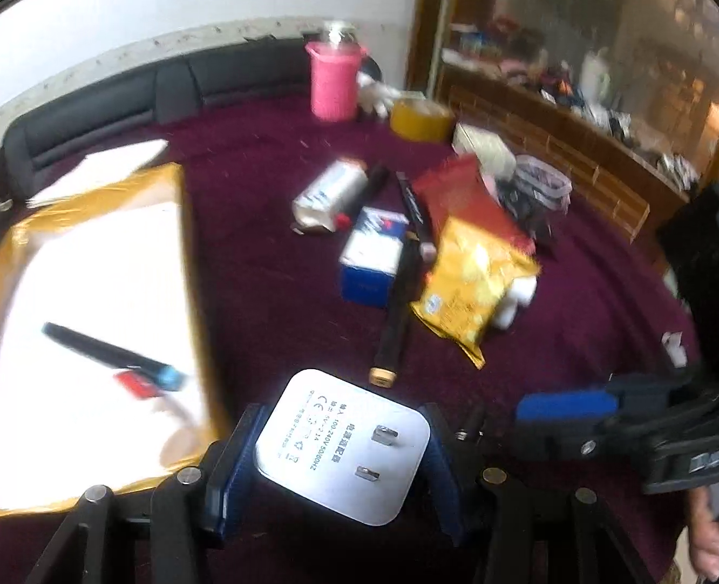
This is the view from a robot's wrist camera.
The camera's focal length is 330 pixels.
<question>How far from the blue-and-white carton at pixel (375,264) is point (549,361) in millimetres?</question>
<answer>152 millimetres</answer>
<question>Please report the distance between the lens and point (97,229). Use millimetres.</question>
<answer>268 millimetres</answer>
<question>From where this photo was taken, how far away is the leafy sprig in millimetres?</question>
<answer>I don't see the leafy sprig anywhere in the frame.</answer>
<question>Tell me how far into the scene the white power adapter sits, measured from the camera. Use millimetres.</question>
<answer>102 millimetres</answer>
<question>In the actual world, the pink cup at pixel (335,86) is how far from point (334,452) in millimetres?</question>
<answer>546 millimetres</answer>
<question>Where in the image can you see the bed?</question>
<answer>No bed in view, so I can't say.</answer>
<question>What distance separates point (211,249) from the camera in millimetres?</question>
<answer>263 millimetres</answer>
